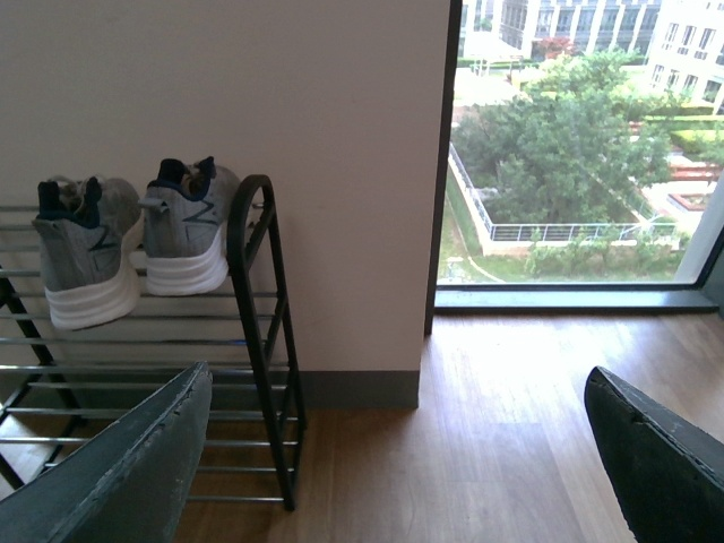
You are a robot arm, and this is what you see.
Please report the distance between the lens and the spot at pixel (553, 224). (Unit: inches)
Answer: 44.6 in from the camera.
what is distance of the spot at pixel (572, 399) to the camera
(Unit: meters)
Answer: 0.967 m or so.
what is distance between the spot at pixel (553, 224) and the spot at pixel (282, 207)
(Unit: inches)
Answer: Estimated: 30.8 in.
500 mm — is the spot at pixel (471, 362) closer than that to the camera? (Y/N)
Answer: N.
